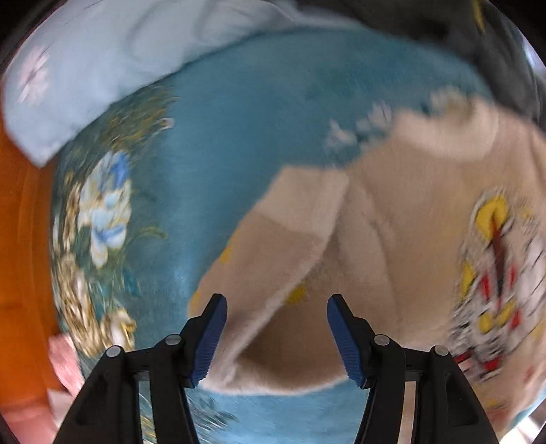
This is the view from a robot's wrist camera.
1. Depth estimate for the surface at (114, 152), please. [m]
About 0.279 meters from the camera.
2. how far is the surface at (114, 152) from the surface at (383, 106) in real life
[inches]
Looks like 15.7 inches.
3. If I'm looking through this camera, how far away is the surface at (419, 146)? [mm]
Looks like 164 millimeters.
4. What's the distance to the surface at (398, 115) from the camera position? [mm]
Around 178 millimeters.
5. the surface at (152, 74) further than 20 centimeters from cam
yep
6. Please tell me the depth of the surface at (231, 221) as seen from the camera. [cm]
It's roughly 21.1 centimeters from the lens.
